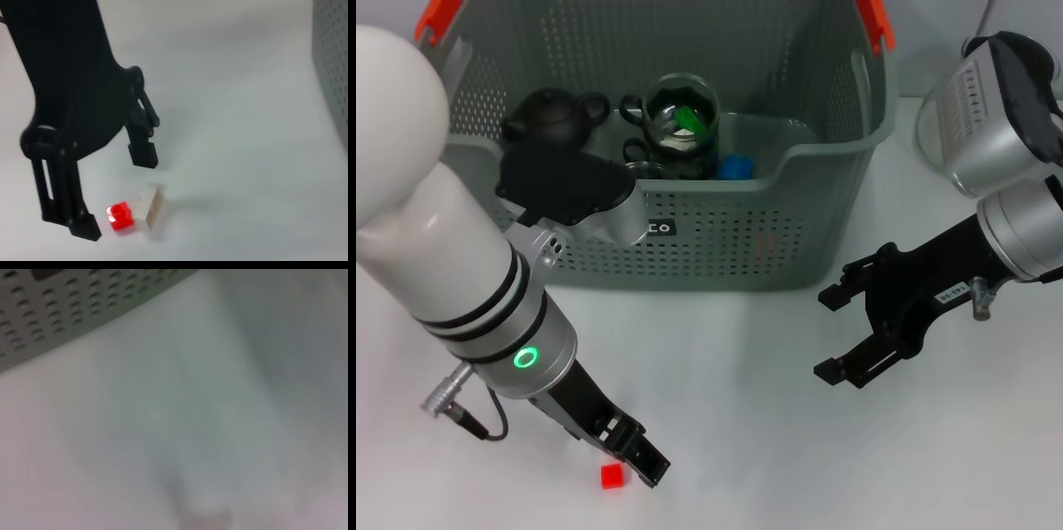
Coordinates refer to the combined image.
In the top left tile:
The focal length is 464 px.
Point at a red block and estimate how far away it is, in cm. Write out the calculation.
Pixel: (120, 215)
Edges: (116, 203), (124, 228)
Span in the image = sqrt((124 - 116)^2 + (228 - 203)^2) = 26 px
Actual span: about 1.9 cm
Depth = focal length * actual span / span in the image = 464 * 1.9 / 26 = 33.9 cm
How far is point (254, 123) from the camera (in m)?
0.376
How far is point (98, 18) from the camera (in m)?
0.212
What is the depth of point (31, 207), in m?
0.363
